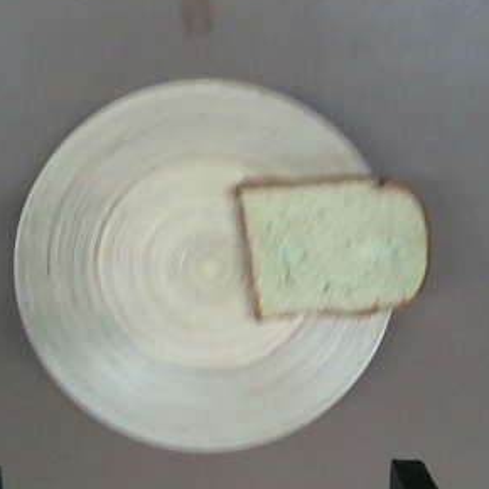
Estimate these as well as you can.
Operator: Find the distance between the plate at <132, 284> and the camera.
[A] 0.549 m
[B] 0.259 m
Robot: [A]
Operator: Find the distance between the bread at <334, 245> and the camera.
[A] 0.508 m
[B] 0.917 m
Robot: [A]
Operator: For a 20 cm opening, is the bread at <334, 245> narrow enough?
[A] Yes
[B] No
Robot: [A]
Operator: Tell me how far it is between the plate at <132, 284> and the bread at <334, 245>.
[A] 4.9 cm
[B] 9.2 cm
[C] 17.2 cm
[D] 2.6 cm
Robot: [C]
